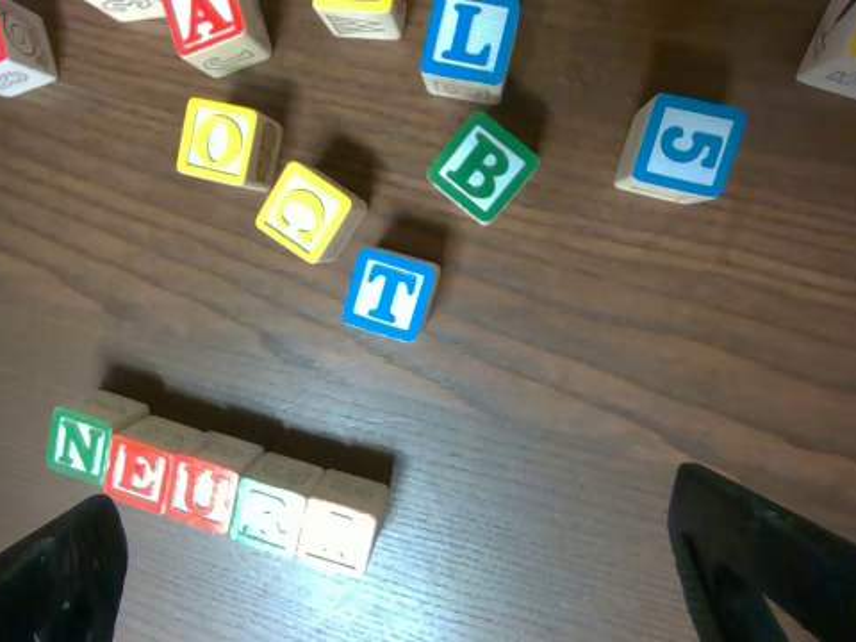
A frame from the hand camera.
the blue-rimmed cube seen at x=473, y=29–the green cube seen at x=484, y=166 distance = 1.9 inches
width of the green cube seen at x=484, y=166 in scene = 1.2 inches
